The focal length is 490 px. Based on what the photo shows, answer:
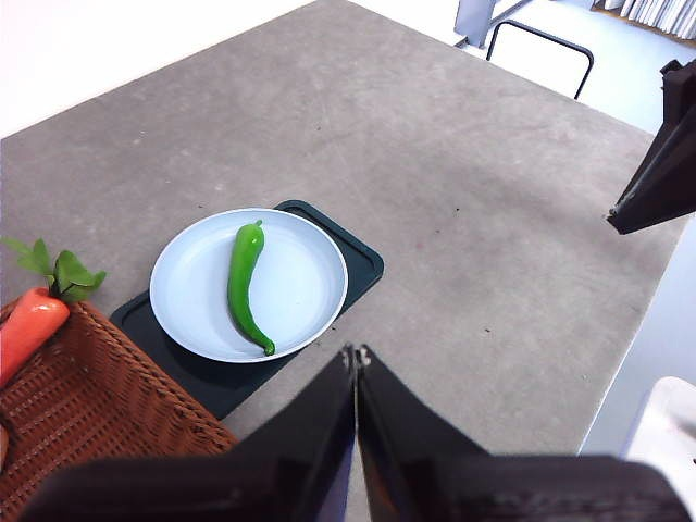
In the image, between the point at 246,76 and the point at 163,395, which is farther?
the point at 246,76

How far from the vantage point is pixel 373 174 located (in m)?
0.671

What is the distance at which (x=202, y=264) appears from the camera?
546mm

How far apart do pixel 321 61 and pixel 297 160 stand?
260 millimetres

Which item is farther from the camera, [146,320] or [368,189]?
[368,189]

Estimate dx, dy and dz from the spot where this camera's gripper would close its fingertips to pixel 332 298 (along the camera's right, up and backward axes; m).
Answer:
(-0.025, -0.012, -0.389)

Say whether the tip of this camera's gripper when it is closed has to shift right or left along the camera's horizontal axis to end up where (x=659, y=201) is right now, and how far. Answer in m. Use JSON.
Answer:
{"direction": "right", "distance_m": 0.172}

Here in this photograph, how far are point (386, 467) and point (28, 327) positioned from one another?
419 mm

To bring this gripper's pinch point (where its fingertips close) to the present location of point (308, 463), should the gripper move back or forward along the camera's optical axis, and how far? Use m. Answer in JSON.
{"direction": "back", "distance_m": 0.060}

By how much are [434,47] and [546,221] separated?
0.442 meters

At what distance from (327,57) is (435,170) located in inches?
12.68

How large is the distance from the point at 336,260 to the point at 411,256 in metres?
0.097

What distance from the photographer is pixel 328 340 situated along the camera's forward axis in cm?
50.3

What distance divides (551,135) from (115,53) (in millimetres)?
660

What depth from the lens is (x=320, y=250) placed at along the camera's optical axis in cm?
55.9

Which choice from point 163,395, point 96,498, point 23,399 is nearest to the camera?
point 96,498

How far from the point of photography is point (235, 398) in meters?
0.452

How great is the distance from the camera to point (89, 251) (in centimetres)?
55.0

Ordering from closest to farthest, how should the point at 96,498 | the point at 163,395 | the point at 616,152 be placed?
the point at 96,498 < the point at 163,395 < the point at 616,152

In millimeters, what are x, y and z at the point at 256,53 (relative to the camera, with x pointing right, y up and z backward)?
(-169, 352, -839)

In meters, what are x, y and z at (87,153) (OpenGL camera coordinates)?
(-0.350, 0.141, -0.648)

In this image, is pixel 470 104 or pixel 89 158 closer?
pixel 89 158

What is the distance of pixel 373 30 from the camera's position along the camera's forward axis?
92.5cm

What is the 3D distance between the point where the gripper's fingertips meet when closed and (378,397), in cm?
3.5

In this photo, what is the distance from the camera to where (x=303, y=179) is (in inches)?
25.74

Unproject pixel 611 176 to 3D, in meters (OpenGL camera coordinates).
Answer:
(0.365, 0.121, -0.708)

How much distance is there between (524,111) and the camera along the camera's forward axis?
2.616 feet
